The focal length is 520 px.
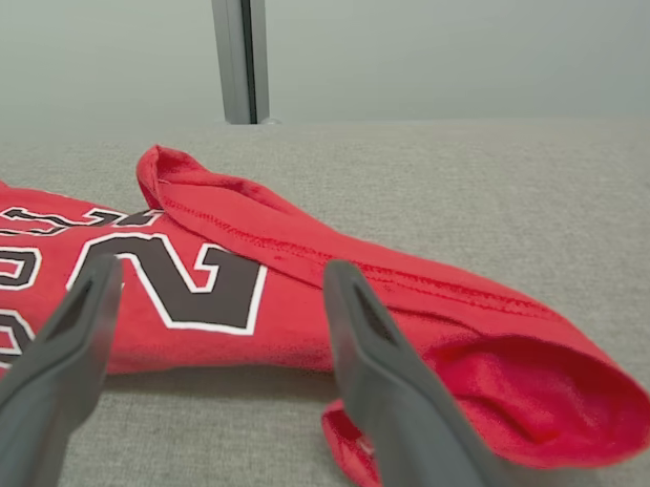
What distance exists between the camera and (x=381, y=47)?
679 millimetres

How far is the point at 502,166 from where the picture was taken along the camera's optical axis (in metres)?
0.351

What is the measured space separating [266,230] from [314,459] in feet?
0.293

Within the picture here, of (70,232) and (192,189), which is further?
(192,189)

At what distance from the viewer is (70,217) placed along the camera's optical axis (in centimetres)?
25.0

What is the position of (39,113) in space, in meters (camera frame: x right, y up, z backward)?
(-0.419, 0.194, -0.703)

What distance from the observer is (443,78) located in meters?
0.702

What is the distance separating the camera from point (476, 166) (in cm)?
35.1

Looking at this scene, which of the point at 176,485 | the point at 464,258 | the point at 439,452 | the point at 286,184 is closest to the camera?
the point at 439,452

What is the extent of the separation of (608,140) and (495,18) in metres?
0.336

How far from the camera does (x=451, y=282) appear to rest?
0.625 feet

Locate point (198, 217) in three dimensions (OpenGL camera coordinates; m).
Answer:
(-0.054, 0.011, -0.218)

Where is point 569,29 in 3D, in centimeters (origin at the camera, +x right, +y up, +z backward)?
(28.8, 25.5, -67.0)

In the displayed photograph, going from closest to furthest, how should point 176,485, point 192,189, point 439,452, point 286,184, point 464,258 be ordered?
1. point 439,452
2. point 176,485
3. point 192,189
4. point 464,258
5. point 286,184

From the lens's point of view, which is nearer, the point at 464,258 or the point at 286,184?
the point at 464,258

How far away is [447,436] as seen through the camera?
72mm

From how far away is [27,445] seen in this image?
61mm

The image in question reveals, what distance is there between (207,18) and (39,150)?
0.348 metres

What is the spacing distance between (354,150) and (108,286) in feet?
0.980

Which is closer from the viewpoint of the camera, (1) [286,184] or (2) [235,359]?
(2) [235,359]

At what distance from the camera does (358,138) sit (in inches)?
15.69

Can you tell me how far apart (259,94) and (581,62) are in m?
0.401

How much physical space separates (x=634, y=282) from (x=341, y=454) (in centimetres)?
17.0
